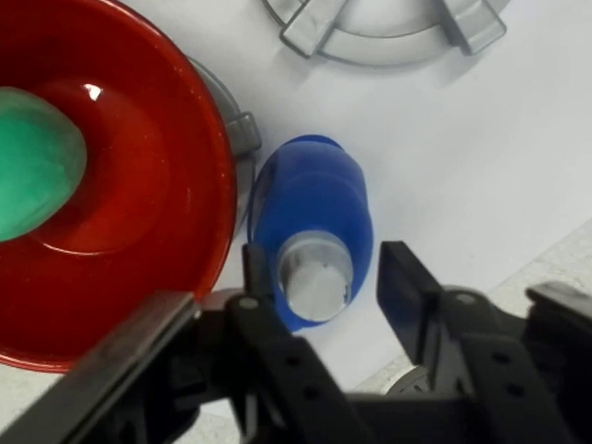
Query: which one is more distant the grey burner located at (245, 134) or point (491, 410)
Reply in plain English.
Result: When the grey burner located at (245, 134) and point (491, 410) are compared by camera distance, the farther is the grey burner located at (245, 134).
Query: If you measured from the camera, would point (538, 427) or point (339, 160) be closer? Reply in plain English.
Result: Weighing point (538, 427) against point (339, 160) for camera distance, the nearer is point (538, 427).
Query: How far away from the viewer does point (58, 261) sit, in cm? Reply in plain English.
Result: Point (58, 261) is at a depth of 26.5 cm.
Query: Of point (486, 317) and point (306, 433), which sits deeper in the scene? Reply in plain English.
Result: In terms of distance to the camera, between point (486, 317) and point (306, 433) the larger belongs to point (486, 317).
Query: Please report the distance between the lens and point (126, 427). In cm, please. Reply in plain English.
Result: The range from the camera to point (126, 427) is 9.2 cm.
Query: Determine the distance from the grey burner located at (245, 134) to point (126, 427). In cm, please. Reply in plain English.
Result: Going straight from the grey burner located at (245, 134) to point (126, 427) covers 18.1 cm.
Query: Find the distance between point (538, 427) and point (486, 317). In cm, please. Reply in plain English.
Result: The distance from point (538, 427) to point (486, 317) is 4.4 cm.
